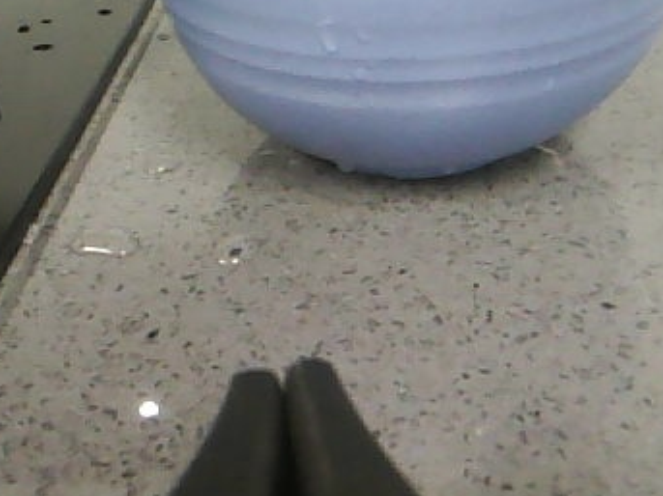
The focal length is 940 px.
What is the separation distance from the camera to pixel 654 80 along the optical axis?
30.0 centimetres

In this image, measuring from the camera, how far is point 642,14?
0.703 feet

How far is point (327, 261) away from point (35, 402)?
7.5cm

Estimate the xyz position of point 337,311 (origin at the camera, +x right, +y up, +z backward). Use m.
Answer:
(0.001, -0.014, -0.216)

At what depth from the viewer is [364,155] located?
23.6 cm

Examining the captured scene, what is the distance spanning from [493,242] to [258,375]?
0.442ft

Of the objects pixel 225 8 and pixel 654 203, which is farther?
pixel 654 203

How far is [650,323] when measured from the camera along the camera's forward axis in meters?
0.209

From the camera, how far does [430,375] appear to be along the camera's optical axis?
0.652ft

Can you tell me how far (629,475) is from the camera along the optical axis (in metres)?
0.177

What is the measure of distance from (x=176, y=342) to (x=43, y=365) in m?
0.029

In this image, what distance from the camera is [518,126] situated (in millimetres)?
225

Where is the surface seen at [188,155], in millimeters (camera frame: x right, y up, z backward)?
(-43, 28, -278)

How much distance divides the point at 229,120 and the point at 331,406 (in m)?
0.205

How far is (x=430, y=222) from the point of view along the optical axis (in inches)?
9.56

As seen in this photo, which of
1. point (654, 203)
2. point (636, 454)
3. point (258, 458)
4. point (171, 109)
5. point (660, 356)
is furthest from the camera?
point (171, 109)

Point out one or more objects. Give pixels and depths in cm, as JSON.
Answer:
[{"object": "worktop", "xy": [629, 373], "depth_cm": 19.7}]

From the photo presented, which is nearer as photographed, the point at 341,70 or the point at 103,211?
the point at 341,70
